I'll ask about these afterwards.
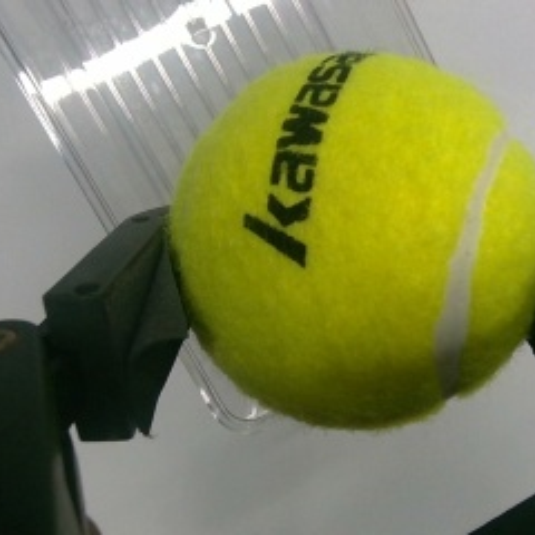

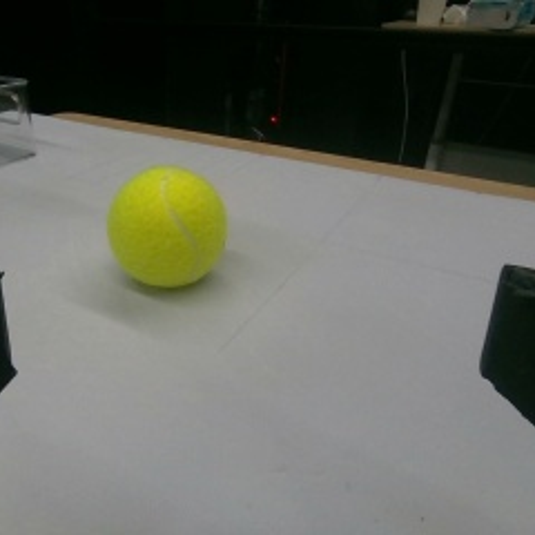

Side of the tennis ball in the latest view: left.
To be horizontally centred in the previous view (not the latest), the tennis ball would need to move left.
